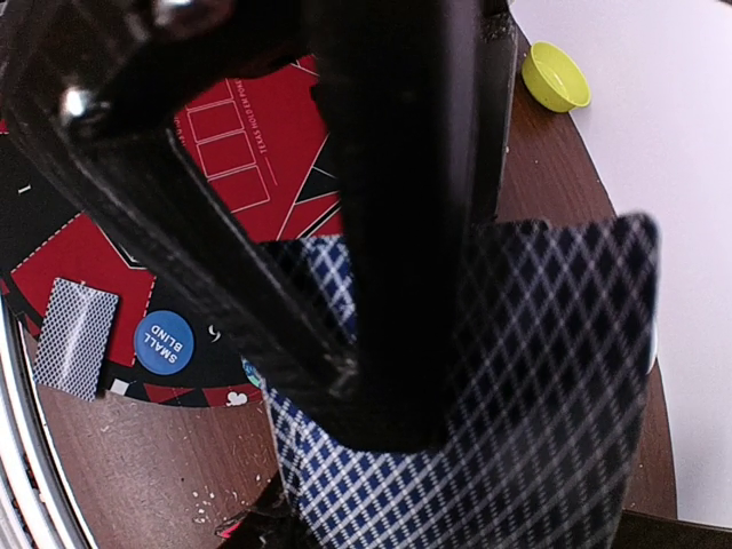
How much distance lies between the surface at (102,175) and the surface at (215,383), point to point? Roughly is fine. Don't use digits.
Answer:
twenty-six centimetres
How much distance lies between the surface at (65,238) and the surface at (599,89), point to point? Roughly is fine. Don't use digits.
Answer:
sixty-six centimetres
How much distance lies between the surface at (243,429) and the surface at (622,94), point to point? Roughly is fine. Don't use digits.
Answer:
sixty-one centimetres
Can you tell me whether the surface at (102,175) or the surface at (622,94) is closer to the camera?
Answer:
the surface at (102,175)
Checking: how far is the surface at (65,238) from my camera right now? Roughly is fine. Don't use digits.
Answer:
twenty-five centimetres
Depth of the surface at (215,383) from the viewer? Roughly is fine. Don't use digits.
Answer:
twenty-seven centimetres
